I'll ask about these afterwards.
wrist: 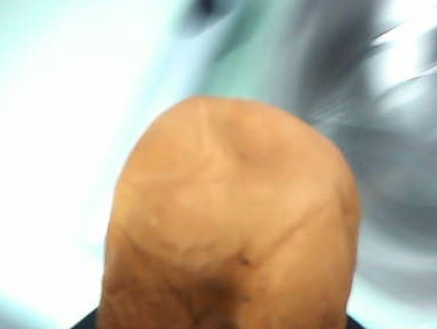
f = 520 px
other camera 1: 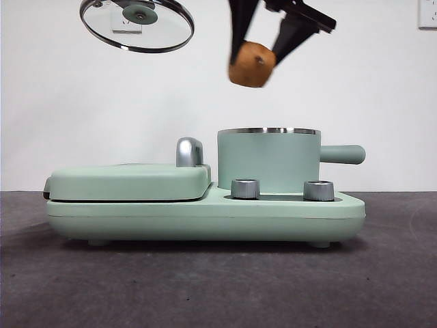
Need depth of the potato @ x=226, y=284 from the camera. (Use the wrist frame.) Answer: ~0.085 meters
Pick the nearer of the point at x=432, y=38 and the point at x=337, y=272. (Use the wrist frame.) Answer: the point at x=337, y=272
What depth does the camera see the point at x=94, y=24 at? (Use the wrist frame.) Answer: ~0.274 meters
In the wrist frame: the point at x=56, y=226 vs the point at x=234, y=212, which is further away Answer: the point at x=56, y=226
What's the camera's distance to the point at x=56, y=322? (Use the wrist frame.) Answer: ~0.264 meters
